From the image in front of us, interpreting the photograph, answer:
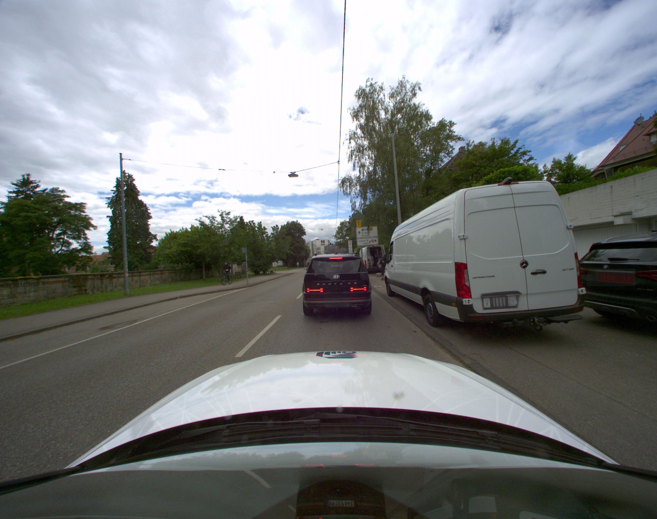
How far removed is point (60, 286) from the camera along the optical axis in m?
13.6

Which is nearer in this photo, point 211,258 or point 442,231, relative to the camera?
point 442,231

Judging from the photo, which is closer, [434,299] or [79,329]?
[434,299]

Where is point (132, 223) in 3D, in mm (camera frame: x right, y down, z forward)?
(-36074, -6063, 44234)

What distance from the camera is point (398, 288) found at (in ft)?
26.1

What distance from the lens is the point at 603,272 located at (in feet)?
14.3

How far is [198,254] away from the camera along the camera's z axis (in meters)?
25.2

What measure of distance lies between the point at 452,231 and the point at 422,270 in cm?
155

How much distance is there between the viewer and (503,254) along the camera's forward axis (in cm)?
391

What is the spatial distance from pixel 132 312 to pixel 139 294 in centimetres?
590

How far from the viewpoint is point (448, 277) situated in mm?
4312

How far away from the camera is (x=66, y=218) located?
3648cm

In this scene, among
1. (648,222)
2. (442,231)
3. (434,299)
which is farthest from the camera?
(648,222)

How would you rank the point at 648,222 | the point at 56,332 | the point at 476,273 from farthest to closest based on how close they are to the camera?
the point at 648,222 > the point at 56,332 > the point at 476,273

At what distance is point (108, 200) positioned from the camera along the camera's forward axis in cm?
4379

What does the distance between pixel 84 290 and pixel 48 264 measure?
33579 mm

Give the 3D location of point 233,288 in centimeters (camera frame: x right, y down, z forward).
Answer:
(-692, 208, 1709)

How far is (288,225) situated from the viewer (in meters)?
59.6

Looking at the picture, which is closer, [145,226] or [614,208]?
[614,208]

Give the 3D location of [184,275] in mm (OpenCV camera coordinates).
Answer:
(-15909, 1863, 26408)

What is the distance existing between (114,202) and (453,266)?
5840cm

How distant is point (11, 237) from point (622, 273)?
60.5 meters

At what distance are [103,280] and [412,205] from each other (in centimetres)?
2168
